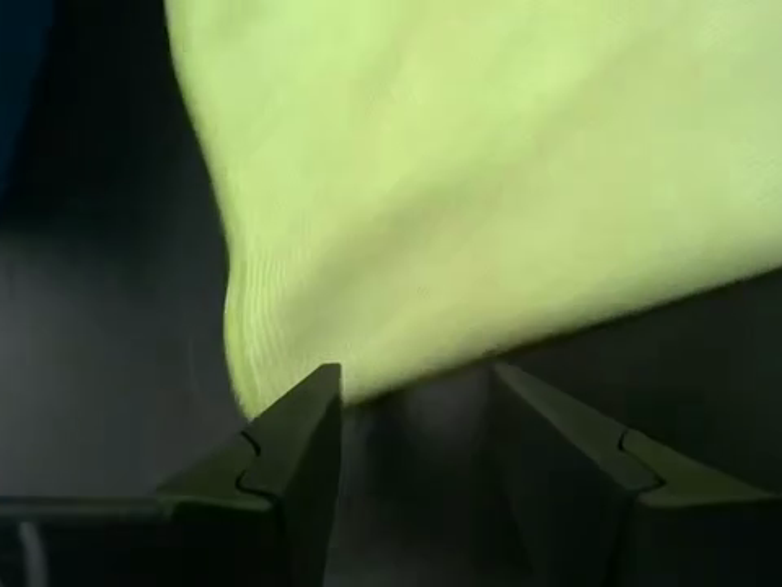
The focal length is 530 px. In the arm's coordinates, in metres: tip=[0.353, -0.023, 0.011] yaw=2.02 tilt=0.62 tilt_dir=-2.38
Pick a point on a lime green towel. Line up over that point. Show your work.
Lime green towel: pixel (507, 168)
Spot straight below the gripper: (428, 396)
Gap right in the image ≈ 0.022 m
Gap up in the image ≈ 0.053 m
Image right, in the arm's axes = (cos(yaw), sin(yaw)) = (cos(2.02), sin(2.02)) = (-0.434, 0.901)
Image up, in the arm's axes = (-sin(yaw), cos(yaw)) = (-0.901, -0.434)
Move = gap right × image right + gap up × image up = 0.022 × (-0.434, 0.901) + 0.053 × (-0.901, -0.434) = (-0.057, -0.003) m
New position = tip + move = (0.353, -0.023) + (-0.057, -0.003) = (0.296, -0.026) m
Distance to move = √((-0.057)² + (-0.003)²) = 0.057 m
Lined up before moving (within 0.02 m)? 0.057 ≥ 0.02, so no
